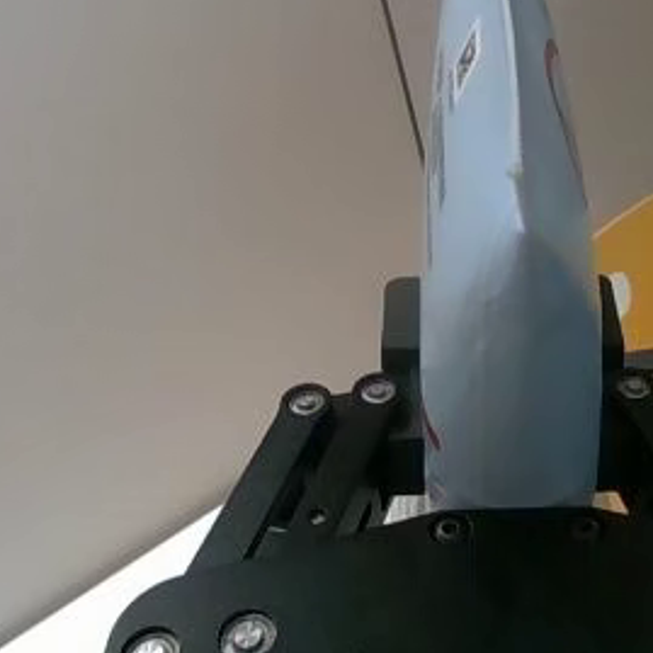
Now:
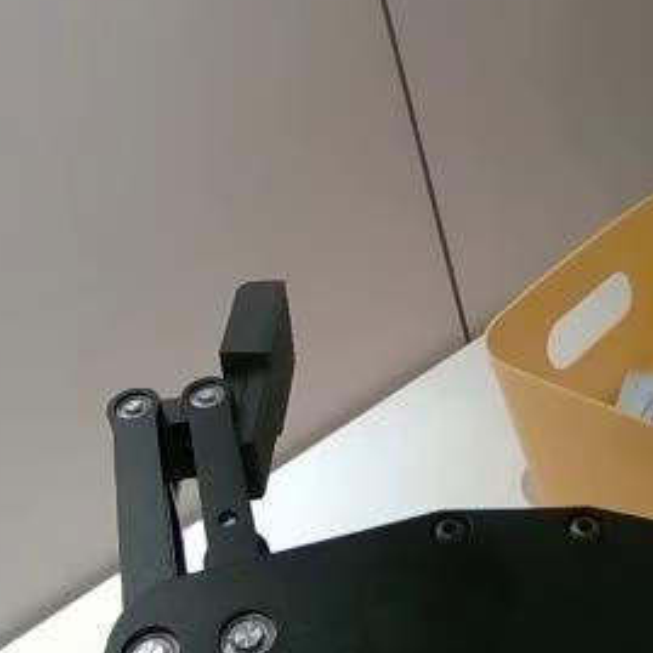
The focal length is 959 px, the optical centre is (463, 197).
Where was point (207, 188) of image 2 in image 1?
[207, 187]
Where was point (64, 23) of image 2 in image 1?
[64, 22]
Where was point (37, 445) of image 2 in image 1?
[37, 444]
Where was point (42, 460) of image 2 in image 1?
[41, 458]
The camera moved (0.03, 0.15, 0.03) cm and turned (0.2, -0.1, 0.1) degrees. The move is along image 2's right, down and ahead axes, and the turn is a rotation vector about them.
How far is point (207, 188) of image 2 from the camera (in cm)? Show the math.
Match in image 1: (207, 187)
Lens distortion: small
Without the rotation = (207, 187) rotated by (-0.2, 0.1, -0.1) degrees = (209, 191)
Parallax in y = 191 - 188 = 3 px, too small to triangulate
Depth by eye ≈ 53.3 cm
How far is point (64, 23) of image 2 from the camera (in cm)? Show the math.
Match in image 1: (64, 22)
Lens distortion: small
Without the rotation = (64, 22) rotated by (-0.2, 0.1, -0.1) degrees = (66, 26)
Parallax in y = 26 - 23 = 3 px, too small to triangulate
Depth by eye ≈ 46.0 cm
